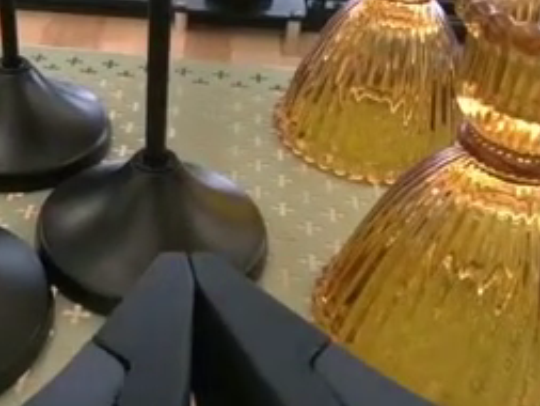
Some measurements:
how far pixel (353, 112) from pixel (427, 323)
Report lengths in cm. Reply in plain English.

The real-world distance between pixel (353, 112) and pixel (427, 323) is approximately 11.4 cm.

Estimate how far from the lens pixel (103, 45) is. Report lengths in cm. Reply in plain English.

The distance from the camera to pixel (103, 45) comes out to 63.3 cm.

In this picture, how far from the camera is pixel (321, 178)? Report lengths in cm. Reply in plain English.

The distance from the camera to pixel (321, 178) comes out to 26.6 cm.

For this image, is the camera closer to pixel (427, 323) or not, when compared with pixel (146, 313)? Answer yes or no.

no

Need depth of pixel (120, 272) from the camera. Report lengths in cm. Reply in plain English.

Seen from the camera, pixel (120, 272) lies at a depth of 19.0 cm.

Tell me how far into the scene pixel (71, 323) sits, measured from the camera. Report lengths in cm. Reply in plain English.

Looking through the camera, pixel (71, 323) is about 18.6 cm away.

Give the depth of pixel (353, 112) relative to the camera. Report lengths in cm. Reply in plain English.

Pixel (353, 112) appears at a camera distance of 26.3 cm.

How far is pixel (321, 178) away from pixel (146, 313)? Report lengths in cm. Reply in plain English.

The 3D distance between pixel (321, 178) and pixel (146, 313) comes to 18.8 cm.

